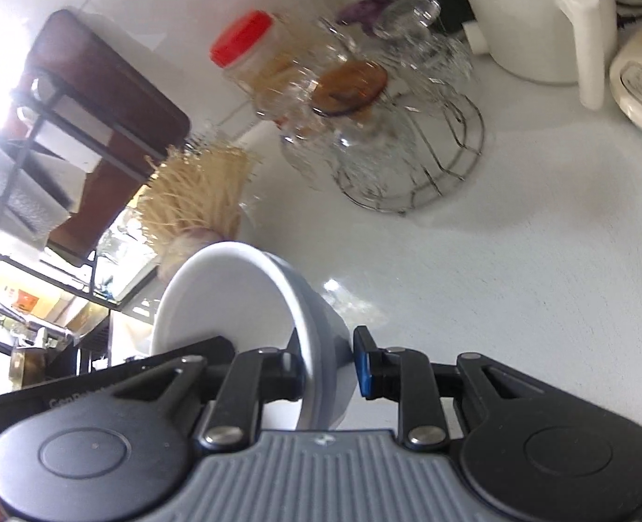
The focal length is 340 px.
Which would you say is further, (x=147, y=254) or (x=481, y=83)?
(x=147, y=254)

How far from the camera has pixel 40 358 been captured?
30.70 inches

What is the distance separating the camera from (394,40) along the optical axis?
0.239m

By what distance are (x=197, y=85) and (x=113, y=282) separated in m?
0.400

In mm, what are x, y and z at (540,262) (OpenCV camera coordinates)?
(167, 2, 225)

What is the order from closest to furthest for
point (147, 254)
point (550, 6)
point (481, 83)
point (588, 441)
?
point (588, 441) < point (550, 6) < point (481, 83) < point (147, 254)

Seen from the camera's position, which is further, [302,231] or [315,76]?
[302,231]

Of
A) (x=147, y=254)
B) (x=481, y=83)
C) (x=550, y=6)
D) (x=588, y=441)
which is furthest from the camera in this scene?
(x=147, y=254)

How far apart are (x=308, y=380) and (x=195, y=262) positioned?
0.273ft

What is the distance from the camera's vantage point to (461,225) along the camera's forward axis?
0.274 metres

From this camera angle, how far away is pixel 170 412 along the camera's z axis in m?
0.062

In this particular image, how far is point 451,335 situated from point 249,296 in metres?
0.158

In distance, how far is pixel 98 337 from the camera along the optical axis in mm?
663

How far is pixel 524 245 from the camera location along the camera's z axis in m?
0.238

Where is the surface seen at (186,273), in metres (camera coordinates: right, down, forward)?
(-0.066, 0.006, 0.159)

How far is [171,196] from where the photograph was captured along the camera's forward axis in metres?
0.352

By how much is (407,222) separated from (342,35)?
0.185 m

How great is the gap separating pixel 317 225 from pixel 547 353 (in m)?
0.257

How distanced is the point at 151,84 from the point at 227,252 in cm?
39.1

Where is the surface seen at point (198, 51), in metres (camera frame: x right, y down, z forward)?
(-0.176, -0.296, 0.403)

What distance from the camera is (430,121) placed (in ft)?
1.077

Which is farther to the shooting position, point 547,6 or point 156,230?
point 156,230

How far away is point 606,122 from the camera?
0.715ft
